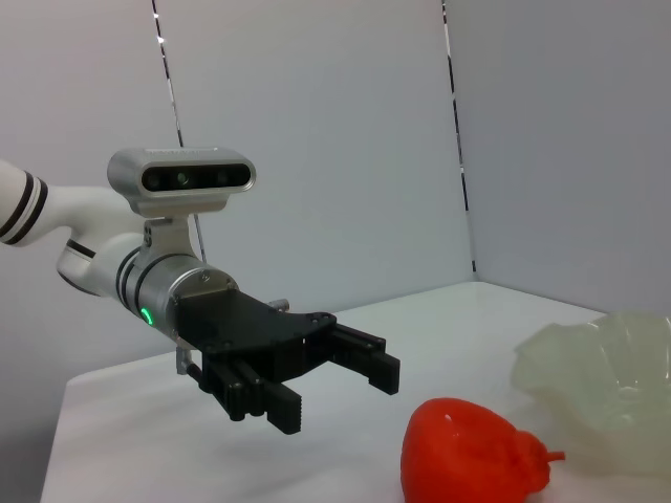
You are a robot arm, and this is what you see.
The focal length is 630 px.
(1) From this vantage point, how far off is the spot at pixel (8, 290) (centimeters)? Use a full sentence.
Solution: The camera sees the spot at pixel (8, 290) at a depth of 78.7 centimeters.
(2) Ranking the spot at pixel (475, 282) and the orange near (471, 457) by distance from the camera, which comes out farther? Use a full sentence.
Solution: Looking at the spot at pixel (475, 282) and the orange near (471, 457), the one further back is the spot at pixel (475, 282).
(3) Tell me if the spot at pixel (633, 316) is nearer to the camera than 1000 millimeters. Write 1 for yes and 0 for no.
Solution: 1
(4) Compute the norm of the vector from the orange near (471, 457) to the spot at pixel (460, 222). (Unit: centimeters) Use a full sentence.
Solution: In the real scene, the orange near (471, 457) and the spot at pixel (460, 222) are separated by 63.0 centimeters, point to point.
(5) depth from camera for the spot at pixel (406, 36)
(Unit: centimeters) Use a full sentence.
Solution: The distance between the lens and the spot at pixel (406, 36) is 90.2 centimeters.
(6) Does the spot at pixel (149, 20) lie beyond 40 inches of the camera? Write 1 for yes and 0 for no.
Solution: 0
